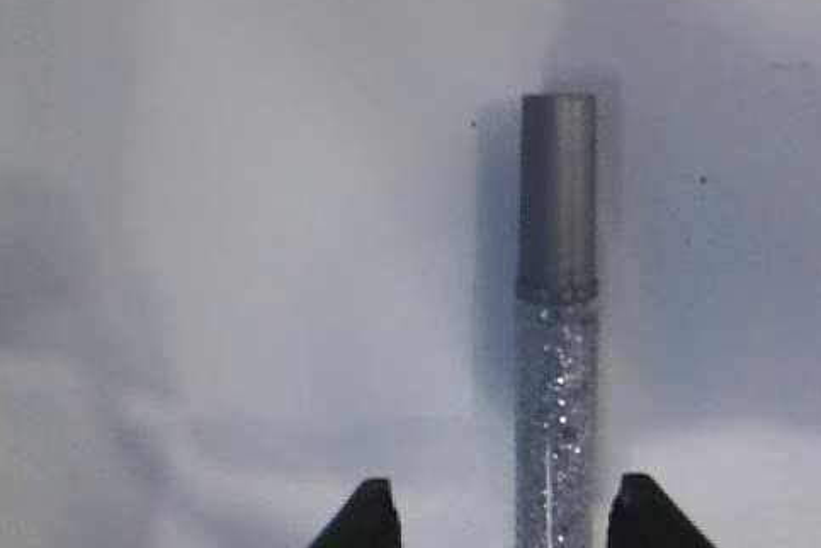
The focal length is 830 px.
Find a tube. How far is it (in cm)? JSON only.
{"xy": [553, 462], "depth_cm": 14.1}
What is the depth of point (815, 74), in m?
0.13
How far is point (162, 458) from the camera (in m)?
0.17
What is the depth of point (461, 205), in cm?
14.6
